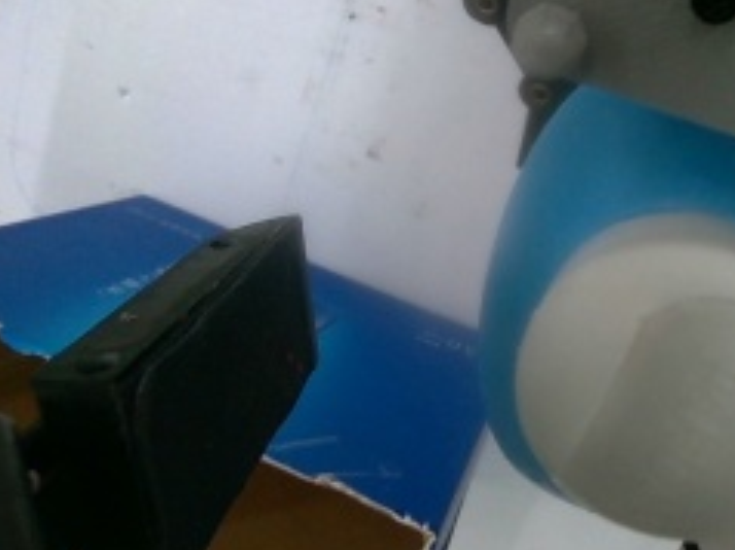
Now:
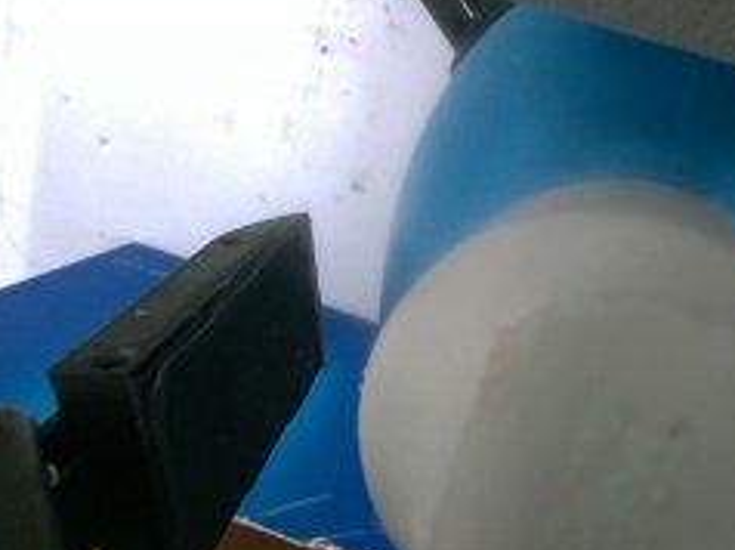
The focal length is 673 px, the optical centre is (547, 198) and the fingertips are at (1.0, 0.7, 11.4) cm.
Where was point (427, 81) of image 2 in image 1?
[452, 56]
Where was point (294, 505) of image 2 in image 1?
[304, 443]
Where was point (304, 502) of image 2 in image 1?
[313, 441]
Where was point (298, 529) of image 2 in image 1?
[307, 465]
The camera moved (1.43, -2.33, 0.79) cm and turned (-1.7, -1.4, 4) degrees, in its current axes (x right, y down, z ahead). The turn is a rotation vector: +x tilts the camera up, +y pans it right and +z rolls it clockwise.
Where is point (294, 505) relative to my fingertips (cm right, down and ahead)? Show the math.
Match in image 1: (304, 443)
Lens distortion: small
Without the rotation = (304, 443) rotated by (1.7, 1.4, -4) degrees = (341, 434)
Shift in y = 434 - 505 = -71 px
Pixels from centre = 434 - 198 = 236 px
Depth = (focal length * move down - pixels from centre * move ahead) / shift = (673 * (-2.33) - 236 * 0.79) / (-71) = (-1568.09 - 186.44) / (-71) = -1754.53 / (-71) = 24.7 cm
Right of the camera = (x - centre x) * depth / focal length = (294 - 547) * 24.7 / 673 = -9.3 cm
Down from the camera = (y - centre y) * depth / focal length = (505 - 198) * 24.7 / 673 = 11.3 cm
Offset = (right, down, depth) - fingertips = (-9.3, 11.3, 24.7) - (1.0, 0.7, 11.4) = (-10.3, 10.6, 13.3) cm
Is that point where the fingertips would close? no
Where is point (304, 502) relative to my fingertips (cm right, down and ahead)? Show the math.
Match in image 1: (313, 441)
Lens distortion: small
Without the rotation = (313, 441) rotated by (1.7, 1.4, -4) degrees = (350, 432)
Shift in y = 432 - 502 = -70 px
Pixels from centre = 432 - 198 = 234 px
Depth = (focal length * move down - pixels from centre * move ahead) / shift = (673 * (-2.33) - 234 * 0.79) / (-70) = (-1568.09 - 184.86) / (-70) = -1752.95 / (-70) = 25.0 cm
Right of the camera = (x - centre x) * depth / focal length = (304 - 547) * 25.0 / 673 = -9.0 cm
Down from the camera = (y - centre y) * depth / focal length = (502 - 198) * 25.0 / 673 = 11.3 cm
Offset = (right, down, depth) - fingertips = (-9.0, 11.3, 25.0) - (1.0, 0.7, 11.4) = (-10.0, 10.6, 13.6) cm
Is that point where the fingertips would close? no
